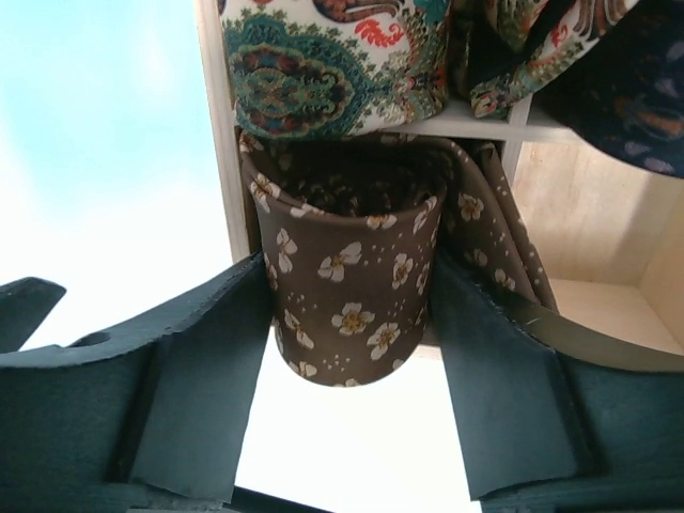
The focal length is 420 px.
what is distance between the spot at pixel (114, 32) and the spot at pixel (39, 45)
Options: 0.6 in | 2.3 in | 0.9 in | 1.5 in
1.5 in
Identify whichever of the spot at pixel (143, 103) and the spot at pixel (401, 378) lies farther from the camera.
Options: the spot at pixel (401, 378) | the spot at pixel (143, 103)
the spot at pixel (401, 378)
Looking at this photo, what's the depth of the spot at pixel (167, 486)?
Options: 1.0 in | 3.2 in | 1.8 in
3.2 in
